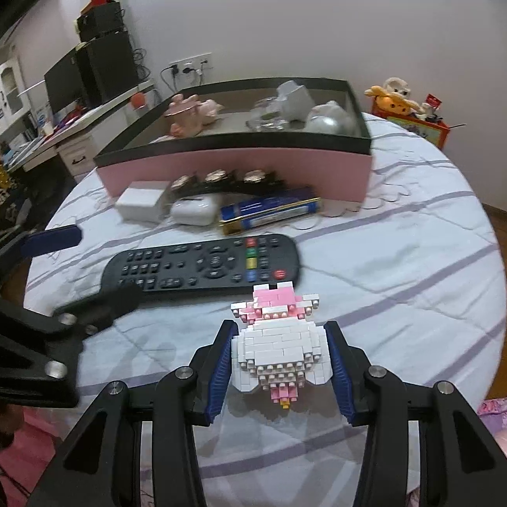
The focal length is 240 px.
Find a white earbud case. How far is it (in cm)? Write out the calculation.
Location: (195, 208)
Opposite edges: (197, 196), (197, 226)
Span in the image = 226 − 196 = 30 px
Real span ≈ 2.4 cm
Depth = focal length × real span ÷ span in the image = 240 × 2.4 ÷ 30 = 19.2 cm
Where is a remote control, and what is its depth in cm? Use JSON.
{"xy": [201, 267], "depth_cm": 14.9}
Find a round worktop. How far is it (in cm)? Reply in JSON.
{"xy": [400, 249], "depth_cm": 16.0}
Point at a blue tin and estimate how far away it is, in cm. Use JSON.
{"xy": [269, 210], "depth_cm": 17.6}
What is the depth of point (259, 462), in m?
0.090
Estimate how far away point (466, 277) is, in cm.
14.1
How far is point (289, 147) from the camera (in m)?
0.164
